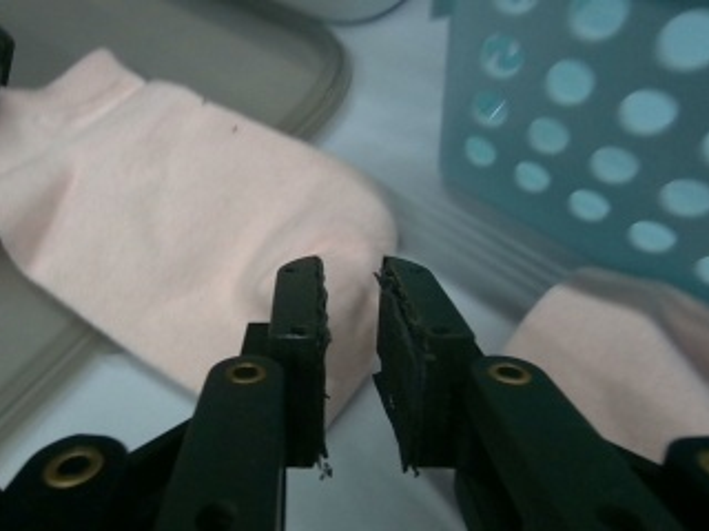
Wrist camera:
Question: Which is the more faraway one, the spot at (43, 361) or the spot at (216, 450)? Format: JSON
Answer: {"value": "spot at (43, 361)"}

Question: Is the spot at (109, 375) or is the spot at (599, 381) the farther one from the camera? Format: JSON
Answer: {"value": "spot at (109, 375)"}

Question: camera to the spot at (517, 386) distance pls
Report lengths in inches. Format: JSON
Answer: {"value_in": 2.6}

